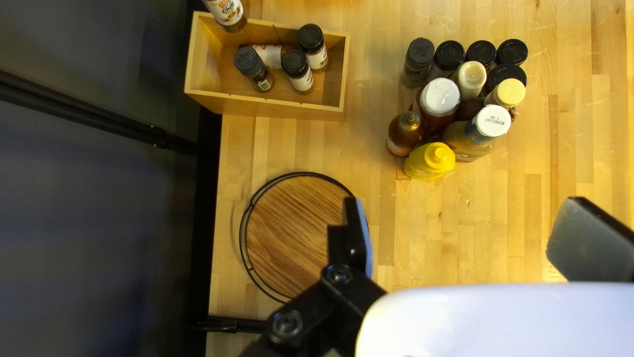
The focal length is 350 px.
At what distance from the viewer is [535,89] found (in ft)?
2.08

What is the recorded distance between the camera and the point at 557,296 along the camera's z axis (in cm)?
7.7

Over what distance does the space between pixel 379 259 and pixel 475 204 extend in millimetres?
201

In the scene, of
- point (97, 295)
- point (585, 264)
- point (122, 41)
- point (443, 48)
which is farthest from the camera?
point (122, 41)

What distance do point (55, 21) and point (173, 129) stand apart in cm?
33.0

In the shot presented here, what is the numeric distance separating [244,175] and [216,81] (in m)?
0.20

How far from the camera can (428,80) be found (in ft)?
2.04

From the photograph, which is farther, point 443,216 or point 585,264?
point 443,216

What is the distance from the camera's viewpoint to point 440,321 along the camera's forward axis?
0.238 feet

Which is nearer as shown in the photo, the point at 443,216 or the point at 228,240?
the point at 443,216

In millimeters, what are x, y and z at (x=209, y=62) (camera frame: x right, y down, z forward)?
(-200, -233, 659)

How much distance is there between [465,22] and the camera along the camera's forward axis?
0.66 m

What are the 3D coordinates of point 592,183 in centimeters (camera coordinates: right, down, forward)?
(48.6, -0.2, 60.6)

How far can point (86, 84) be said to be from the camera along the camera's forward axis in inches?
23.23

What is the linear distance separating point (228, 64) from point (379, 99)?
0.31m

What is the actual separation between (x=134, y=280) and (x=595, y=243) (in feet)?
2.47

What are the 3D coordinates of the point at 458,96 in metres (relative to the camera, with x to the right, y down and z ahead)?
(0.212, -0.130, 0.510)

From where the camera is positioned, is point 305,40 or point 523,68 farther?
point 523,68

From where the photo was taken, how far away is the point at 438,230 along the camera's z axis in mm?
637

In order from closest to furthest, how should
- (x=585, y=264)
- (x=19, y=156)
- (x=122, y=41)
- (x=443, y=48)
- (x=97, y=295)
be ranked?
(x=585, y=264)
(x=19, y=156)
(x=443, y=48)
(x=97, y=295)
(x=122, y=41)

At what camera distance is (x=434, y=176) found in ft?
1.88

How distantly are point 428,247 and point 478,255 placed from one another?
8.9cm

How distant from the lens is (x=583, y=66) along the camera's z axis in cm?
62.4
